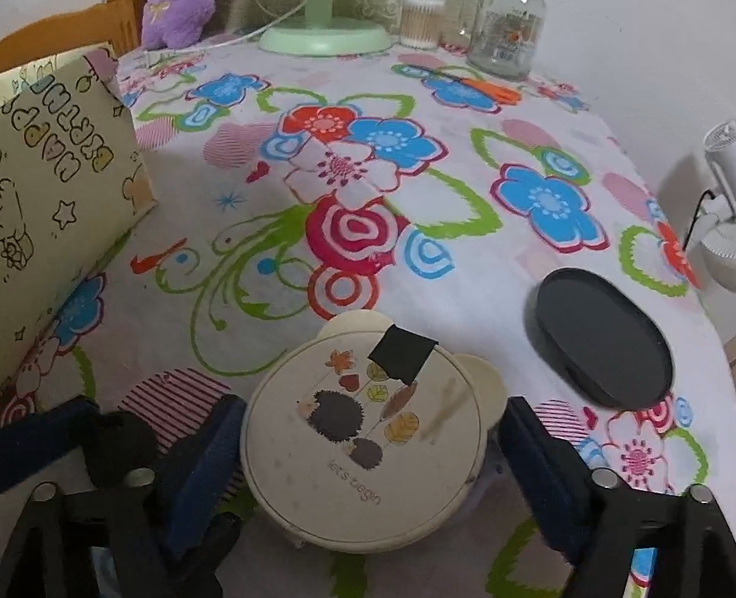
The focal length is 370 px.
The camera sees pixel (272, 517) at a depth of 9 centimetres.
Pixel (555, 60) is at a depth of 44 centimetres.
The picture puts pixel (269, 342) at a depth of 14 centimetres.
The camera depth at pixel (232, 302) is 15 centimetres.
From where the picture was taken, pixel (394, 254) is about 17 centimetres away.
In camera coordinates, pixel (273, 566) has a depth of 9 centimetres.
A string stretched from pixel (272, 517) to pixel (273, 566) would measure 2 centimetres.
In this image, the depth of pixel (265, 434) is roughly 10 centimetres.
